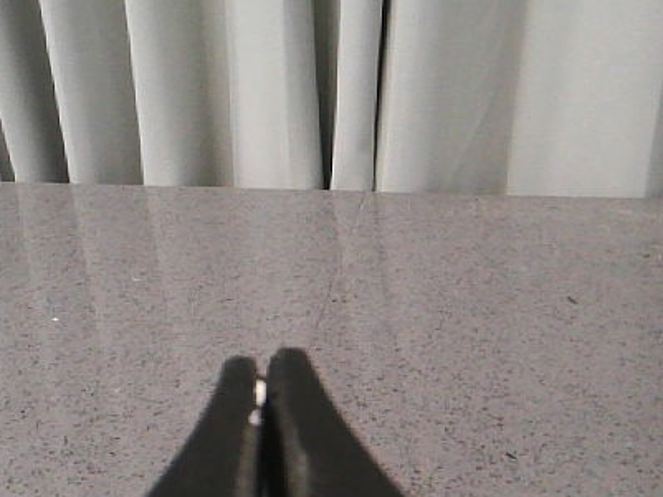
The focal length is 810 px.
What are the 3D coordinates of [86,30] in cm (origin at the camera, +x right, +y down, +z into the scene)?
(-24.2, -21.6, 77.8)

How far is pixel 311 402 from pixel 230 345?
45.4cm

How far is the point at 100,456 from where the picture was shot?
448mm

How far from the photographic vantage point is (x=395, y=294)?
1.967 feet

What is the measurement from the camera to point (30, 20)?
78.8 cm

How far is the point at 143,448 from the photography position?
0.453 meters

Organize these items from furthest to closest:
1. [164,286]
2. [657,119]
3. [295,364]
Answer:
1. [657,119]
2. [164,286]
3. [295,364]

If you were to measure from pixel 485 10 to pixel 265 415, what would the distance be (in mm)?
675

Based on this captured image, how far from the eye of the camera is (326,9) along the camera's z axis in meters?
0.733

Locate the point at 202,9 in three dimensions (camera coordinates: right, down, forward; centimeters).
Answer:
(-12.2, -22.8, 75.4)

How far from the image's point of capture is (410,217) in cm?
72.1

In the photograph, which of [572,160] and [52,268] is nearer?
[52,268]

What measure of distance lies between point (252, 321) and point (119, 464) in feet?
0.514

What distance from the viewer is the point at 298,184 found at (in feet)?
2.601

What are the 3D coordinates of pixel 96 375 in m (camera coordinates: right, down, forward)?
(-0.150, 0.081, 0.518)

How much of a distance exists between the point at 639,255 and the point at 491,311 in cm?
14.4

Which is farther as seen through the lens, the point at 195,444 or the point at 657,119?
the point at 657,119

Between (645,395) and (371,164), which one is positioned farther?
(371,164)

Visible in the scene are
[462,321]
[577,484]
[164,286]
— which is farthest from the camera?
[164,286]

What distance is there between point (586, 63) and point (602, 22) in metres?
0.037

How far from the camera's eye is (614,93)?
2.332ft

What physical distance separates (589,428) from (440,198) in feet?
1.078

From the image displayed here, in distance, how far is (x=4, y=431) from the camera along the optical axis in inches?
18.42
